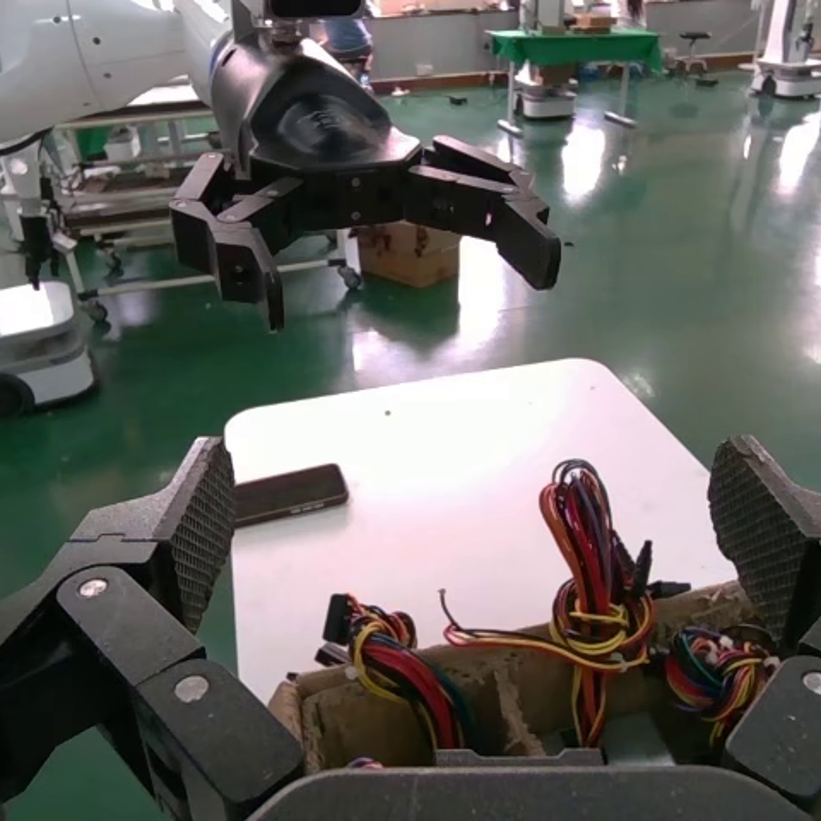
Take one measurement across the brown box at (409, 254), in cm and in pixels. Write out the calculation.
Real span ≈ 42.9 cm
Endpoints: (360, 254), (457, 254)
Apparent span = 457 − 360 = 97 px
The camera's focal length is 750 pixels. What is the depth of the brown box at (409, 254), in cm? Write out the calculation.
Depth = focal length × real span / apparent span = 750 × 42.9 / 97 = 331.7 cm
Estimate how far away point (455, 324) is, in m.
2.926
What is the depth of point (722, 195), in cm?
420.1
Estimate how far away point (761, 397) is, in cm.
246.8
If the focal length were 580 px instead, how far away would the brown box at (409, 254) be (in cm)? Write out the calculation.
Depth = focal length × real span / apparent span = 580 × 42.9 / 97 = 256.5 cm
